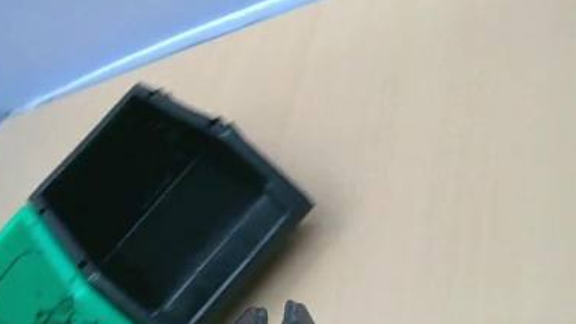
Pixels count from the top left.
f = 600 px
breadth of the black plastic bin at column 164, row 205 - 117 mm
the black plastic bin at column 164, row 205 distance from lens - 474 mm
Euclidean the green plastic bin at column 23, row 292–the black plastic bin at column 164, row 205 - 122 mm
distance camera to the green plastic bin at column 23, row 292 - 438 mm
